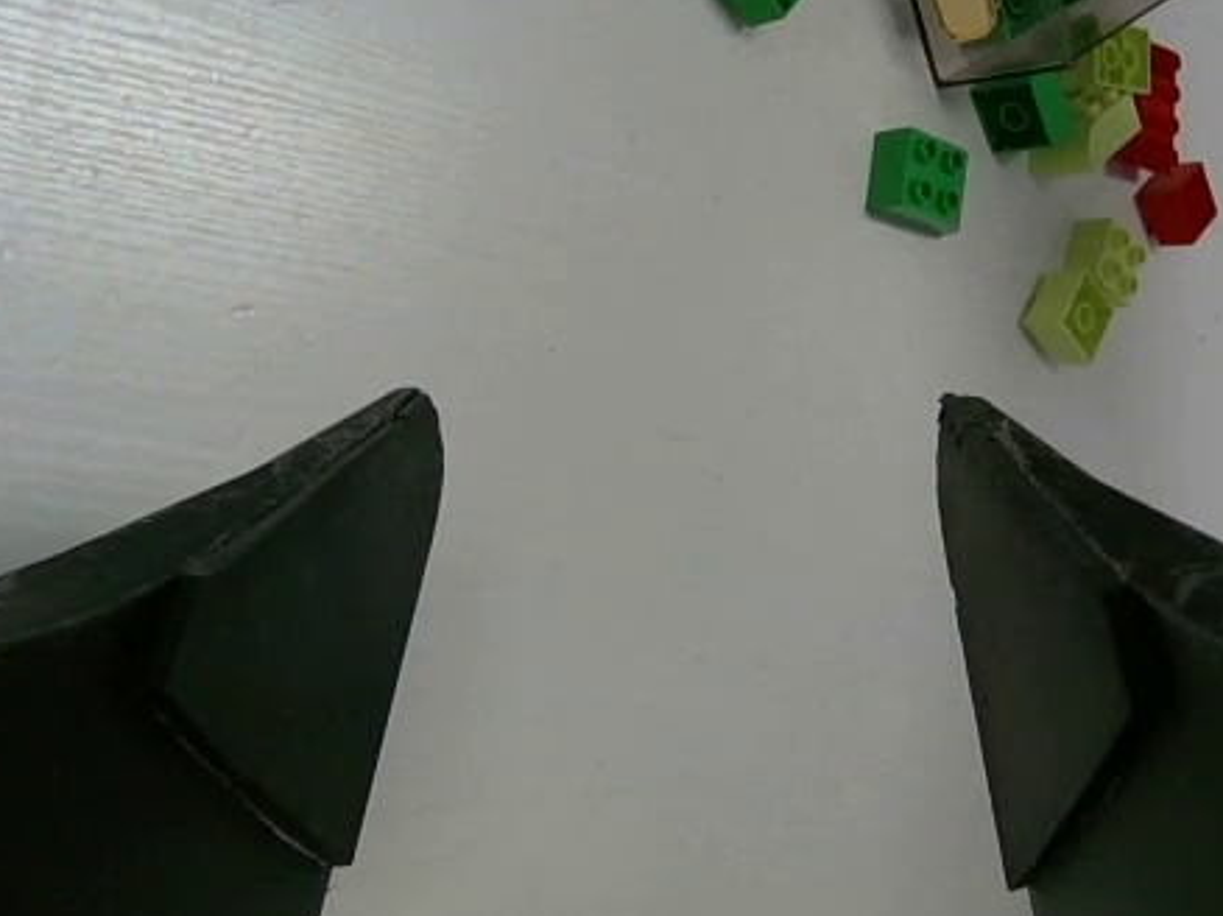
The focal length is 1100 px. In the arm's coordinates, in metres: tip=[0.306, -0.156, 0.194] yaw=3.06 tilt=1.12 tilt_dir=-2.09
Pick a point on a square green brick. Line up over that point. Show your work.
Square green brick: at (1028, 115)
Going straight down, the gripper lands at: (245, 392)
Offset right in the picture: about 0.304 m
Offset up in the picture: about 0.115 m
Picture right, in the arm's axes = (cos(yaw), sin(yaw)) = (cos(3.06), sin(3.06)) = (-0.997, 0.082)
Picture up, in the arm's axes = (-sin(yaw), cos(yaw)) = (-0.082, -0.997)
Move = offset right * picture right + offset up * picture up = 0.304 * (-0.997, 0.082) + 0.115 * (-0.082, -0.997) = (-0.313, -0.090) m
Target = tip + move = (0.306, -0.156) + (-0.313, -0.090) = (-0.007, -0.246) m
Distance to move = sqrt((-0.313)^2 + (-0.090)^2) = 0.326 m
Lined up before moving (within 0.02 m)? 0.326 >= 0.02, so no
